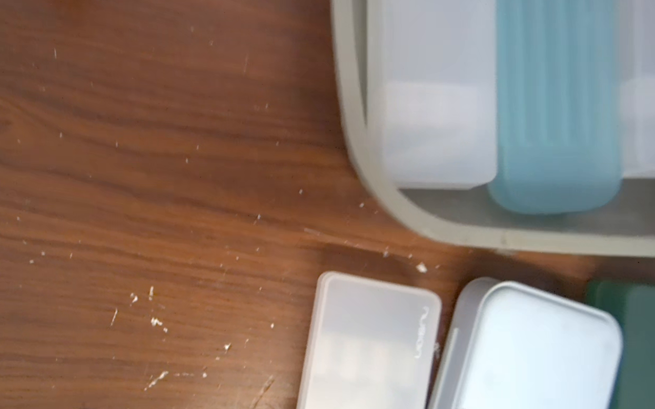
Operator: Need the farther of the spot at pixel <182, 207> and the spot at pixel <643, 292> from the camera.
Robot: The spot at pixel <643, 292>
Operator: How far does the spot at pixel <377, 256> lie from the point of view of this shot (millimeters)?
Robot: 234 mm
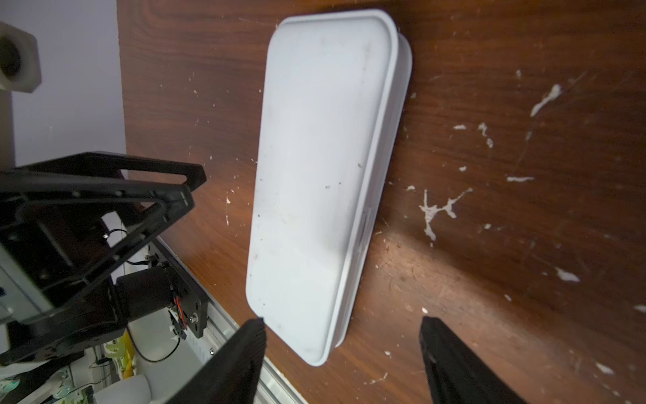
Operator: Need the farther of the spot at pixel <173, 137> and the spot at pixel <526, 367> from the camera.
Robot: The spot at pixel <173, 137>
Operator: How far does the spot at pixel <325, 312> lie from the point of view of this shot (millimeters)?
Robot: 140 mm
